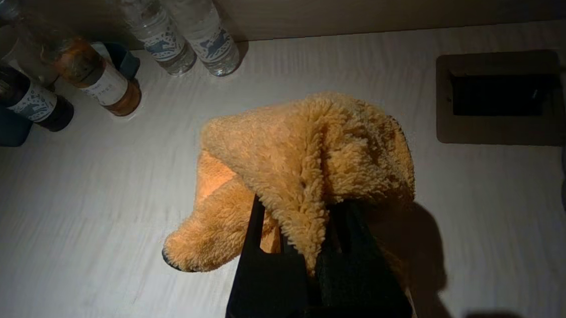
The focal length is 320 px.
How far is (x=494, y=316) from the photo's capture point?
0.330 meters

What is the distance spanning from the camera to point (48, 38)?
0.430m

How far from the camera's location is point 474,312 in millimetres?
336

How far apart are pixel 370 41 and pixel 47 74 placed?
61.7cm

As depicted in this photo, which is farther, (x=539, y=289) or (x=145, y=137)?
(x=145, y=137)

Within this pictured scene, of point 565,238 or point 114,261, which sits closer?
point 565,238

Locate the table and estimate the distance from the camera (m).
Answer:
(78, 227), 0.506 m

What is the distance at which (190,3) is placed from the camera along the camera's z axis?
417mm

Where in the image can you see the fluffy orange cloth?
(313,151)

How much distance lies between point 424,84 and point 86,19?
0.570 m

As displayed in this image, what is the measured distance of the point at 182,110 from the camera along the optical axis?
54.0 centimetres

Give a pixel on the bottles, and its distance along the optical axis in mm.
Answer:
(188, 32), 456 mm

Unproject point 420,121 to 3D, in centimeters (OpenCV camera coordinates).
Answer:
(17.9, -4.9, 42.7)

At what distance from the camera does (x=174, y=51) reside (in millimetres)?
528

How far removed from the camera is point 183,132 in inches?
20.51

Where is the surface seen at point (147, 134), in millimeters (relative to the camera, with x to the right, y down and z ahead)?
(-229, -41, 540)

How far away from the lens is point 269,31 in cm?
52.5

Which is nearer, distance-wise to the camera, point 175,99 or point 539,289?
point 539,289

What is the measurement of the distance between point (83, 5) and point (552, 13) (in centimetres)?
68.3

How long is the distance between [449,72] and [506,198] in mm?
176
